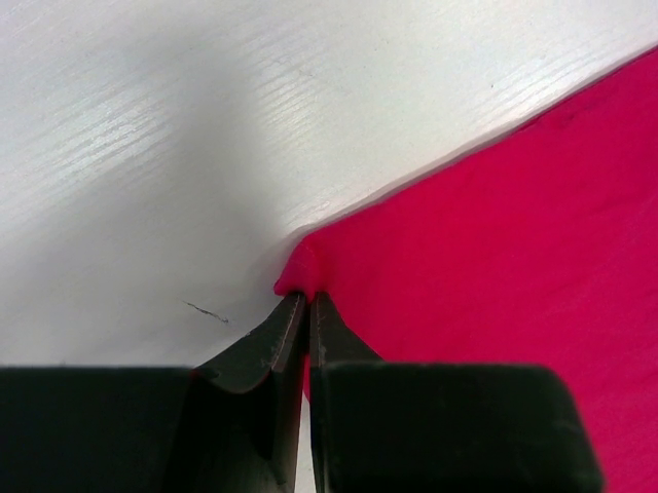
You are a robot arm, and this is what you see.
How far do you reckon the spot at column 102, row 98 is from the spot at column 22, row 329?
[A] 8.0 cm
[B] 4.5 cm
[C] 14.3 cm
[A] 8.0 cm
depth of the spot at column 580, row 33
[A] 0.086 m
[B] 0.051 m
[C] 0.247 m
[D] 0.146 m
[D] 0.146 m
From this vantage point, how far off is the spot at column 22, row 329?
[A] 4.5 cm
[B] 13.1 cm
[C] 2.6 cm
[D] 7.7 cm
[B] 13.1 cm
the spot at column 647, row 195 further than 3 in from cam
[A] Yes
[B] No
[A] Yes
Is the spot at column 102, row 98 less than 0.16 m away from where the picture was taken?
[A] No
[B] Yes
[B] Yes
